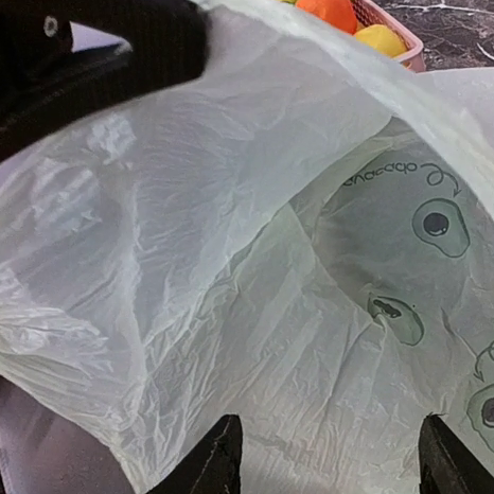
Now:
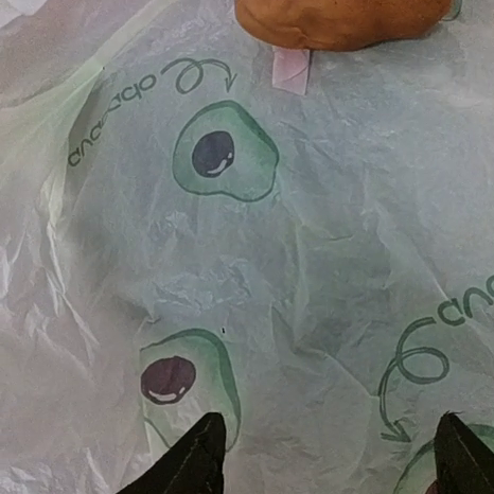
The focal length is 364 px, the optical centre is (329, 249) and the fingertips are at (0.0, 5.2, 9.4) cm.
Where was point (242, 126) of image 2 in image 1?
[455, 218]
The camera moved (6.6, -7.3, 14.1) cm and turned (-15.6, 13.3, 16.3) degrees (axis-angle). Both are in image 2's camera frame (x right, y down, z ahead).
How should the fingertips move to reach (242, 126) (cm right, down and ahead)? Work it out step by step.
Match in image 1: (455, 218)
Lens distortion: too large to triangulate
Depth: about 15.4 cm
Right of the camera: about -3.9 cm
Down from the camera: about -5.5 cm
From the fingertips = (right, down, depth) - fingertips = (-3.9, -5.5, 15.4) - (0.0, 5.2, 9.4) = (-3.9, -10.7, 6.0) cm
Between the fingers? no
